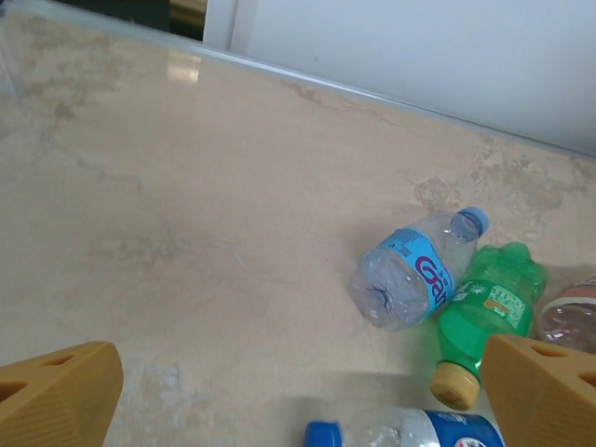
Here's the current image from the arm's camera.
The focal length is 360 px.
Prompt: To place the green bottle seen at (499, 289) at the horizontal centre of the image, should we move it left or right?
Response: left

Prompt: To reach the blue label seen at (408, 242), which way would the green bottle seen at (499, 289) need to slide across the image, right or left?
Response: left

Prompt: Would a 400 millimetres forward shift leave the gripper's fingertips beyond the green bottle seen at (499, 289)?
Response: yes

